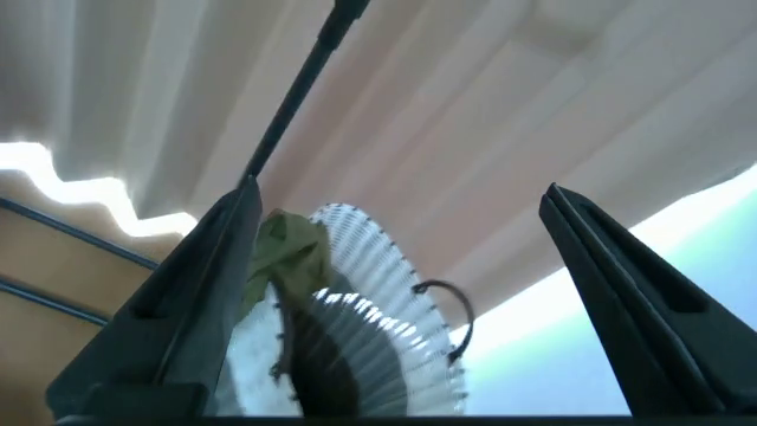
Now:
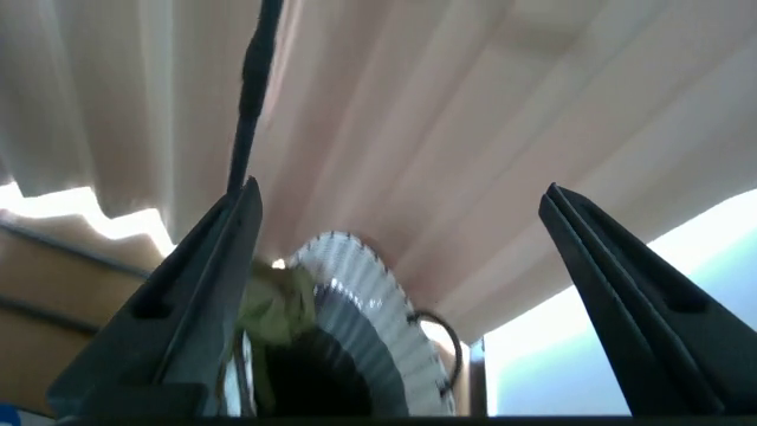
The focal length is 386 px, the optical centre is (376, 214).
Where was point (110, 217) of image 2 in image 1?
[64, 180]
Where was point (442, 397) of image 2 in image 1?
[452, 361]
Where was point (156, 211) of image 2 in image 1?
[121, 181]
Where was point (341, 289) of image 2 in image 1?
[339, 263]
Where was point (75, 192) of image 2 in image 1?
[21, 145]
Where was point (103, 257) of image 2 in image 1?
[55, 220]
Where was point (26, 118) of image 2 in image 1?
out of view
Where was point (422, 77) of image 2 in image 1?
[445, 60]
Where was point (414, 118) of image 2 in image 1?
[427, 101]
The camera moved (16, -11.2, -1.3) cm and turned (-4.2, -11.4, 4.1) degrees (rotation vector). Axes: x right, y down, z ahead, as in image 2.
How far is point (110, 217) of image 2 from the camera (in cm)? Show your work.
Match in image 1: (64, 180)
Lens distortion: small
Corrected for the turn = (64, 180) rotated by (4.2, 11.4, -4.1) degrees = (171, 175)
Shift in x = 171 - 110 = 61 px
Pixels from centre = 171 - 376 = -205 px
Depth = (focal length × move right - pixels from centre × move ahead) / shift = (386 × 16 - (-205) × (-1.3)) / 61 = (6176 - 266.5) / 61 = 5909.5 / 61 = 96.9 cm
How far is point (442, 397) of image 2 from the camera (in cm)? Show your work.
Match in image 1: (452, 361)
Lens distortion: small
Corrected for the turn = (452, 361) rotated by (4.2, 11.4, -4.1) degrees = (543, 329)
Shift in x = 543 - 442 = 101 px
Pixels from centre = 543 - 376 = 167 px
Depth = (focal length × move right - pixels from centre × move ahead) / shift = (386 × 16 - 167 × (-1.3)) / 101 = (6176 - (-217.1)) / 101 = 6393.1 / 101 = 63.3 cm
